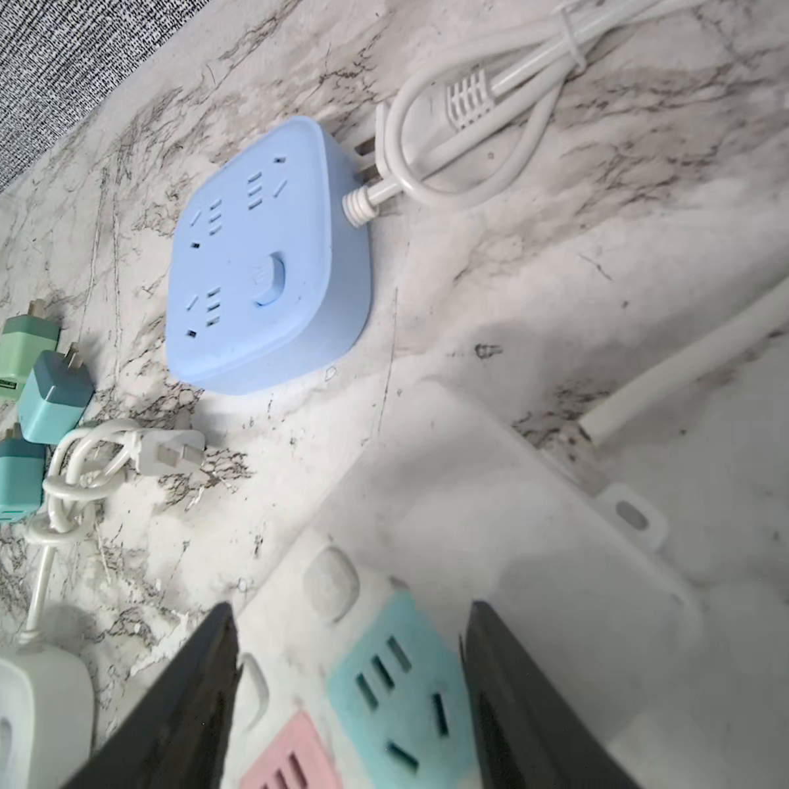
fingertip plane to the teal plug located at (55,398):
18.0 centimeters.
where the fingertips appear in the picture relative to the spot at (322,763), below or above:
Above.
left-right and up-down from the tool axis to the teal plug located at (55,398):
19.2 centimeters to the left and 4.4 centimeters down.
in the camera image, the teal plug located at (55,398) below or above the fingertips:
Above.
